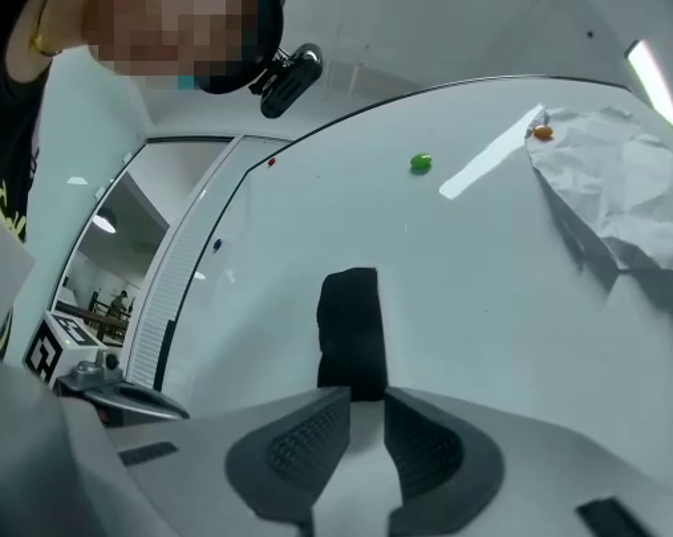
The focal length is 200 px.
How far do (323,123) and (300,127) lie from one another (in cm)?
21.5

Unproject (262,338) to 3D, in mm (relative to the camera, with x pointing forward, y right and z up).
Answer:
(253, -100, -91)

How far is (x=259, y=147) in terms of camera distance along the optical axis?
1356 millimetres

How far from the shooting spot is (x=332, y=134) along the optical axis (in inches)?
18.89

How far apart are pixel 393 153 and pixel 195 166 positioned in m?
2.197

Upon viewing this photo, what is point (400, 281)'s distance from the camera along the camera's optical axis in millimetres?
187

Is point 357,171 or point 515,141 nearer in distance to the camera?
point 515,141

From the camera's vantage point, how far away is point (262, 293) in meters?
0.298

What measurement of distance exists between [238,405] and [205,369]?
0.127 m

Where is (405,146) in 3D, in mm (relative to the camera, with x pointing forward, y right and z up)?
(294, 107, 203)

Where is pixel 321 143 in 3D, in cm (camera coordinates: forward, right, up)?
(47.9, -4.3, 31.8)

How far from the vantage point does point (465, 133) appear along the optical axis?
0.242m

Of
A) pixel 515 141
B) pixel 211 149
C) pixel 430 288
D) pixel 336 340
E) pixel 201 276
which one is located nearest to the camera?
pixel 336 340

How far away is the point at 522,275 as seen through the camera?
127 mm

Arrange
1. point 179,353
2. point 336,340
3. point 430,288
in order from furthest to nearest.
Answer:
point 179,353, point 430,288, point 336,340

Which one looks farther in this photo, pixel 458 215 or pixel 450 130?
pixel 450 130

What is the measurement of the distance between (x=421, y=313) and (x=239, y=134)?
73.32 inches

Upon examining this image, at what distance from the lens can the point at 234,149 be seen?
130.4 centimetres

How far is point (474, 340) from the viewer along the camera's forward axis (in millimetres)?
127

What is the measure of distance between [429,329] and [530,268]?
0.342 ft

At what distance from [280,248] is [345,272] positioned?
0.184m

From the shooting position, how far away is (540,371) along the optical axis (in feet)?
0.291
